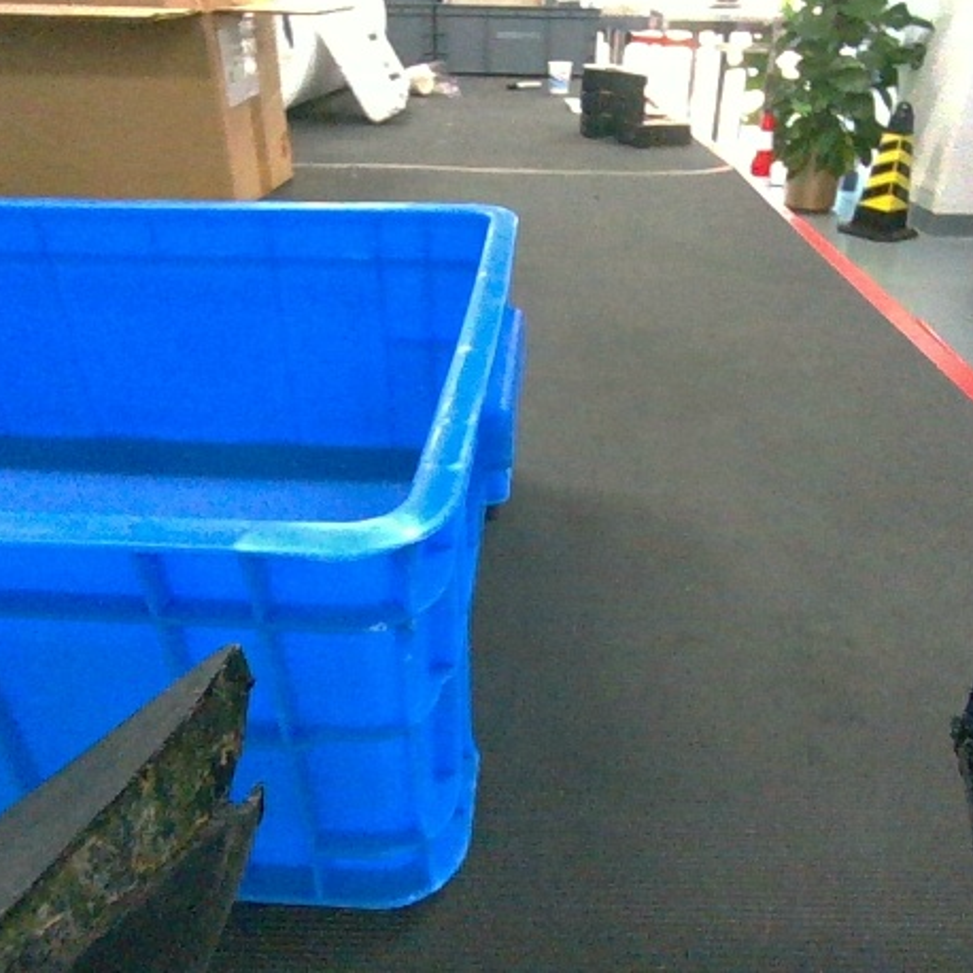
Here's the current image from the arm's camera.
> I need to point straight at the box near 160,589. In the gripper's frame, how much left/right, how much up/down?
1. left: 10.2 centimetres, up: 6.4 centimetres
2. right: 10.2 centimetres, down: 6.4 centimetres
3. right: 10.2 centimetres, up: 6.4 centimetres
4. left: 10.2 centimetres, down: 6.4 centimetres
4
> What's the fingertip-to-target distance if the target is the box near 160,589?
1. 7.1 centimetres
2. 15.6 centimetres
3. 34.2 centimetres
2
